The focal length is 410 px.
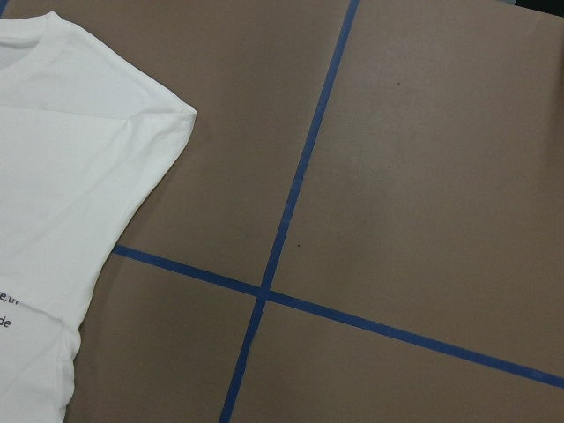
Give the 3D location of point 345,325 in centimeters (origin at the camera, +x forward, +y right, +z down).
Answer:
(40.7, 6.2, 11.5)

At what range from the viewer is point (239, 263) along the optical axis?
1.378 feet

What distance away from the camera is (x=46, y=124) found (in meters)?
0.450

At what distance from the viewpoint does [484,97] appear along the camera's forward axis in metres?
0.455

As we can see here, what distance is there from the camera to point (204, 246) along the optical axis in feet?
1.391

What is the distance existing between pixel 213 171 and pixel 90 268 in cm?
15.9

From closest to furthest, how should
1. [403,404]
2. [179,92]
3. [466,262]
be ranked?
[403,404]
[466,262]
[179,92]

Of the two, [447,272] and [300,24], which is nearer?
[447,272]

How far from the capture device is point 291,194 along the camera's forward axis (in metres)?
0.435

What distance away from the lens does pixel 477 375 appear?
0.397 meters

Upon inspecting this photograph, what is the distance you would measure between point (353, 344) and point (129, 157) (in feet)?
1.001

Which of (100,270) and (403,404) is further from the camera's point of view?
(100,270)

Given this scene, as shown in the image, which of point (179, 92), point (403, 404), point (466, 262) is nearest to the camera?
point (403, 404)

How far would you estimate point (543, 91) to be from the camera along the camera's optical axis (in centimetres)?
45.6

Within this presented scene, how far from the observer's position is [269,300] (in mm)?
413

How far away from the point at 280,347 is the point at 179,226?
162mm

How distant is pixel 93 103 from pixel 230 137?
159 mm

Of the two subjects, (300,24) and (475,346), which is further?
(300,24)

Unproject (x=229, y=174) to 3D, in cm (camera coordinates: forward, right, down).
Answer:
(44.0, -5.8, -3.9)

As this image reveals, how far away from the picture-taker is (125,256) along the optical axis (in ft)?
1.385

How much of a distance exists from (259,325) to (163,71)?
0.988ft

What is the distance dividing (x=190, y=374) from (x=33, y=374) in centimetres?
15.4

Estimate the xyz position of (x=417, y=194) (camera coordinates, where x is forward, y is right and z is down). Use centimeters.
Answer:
(43.3, 14.3, -1.7)
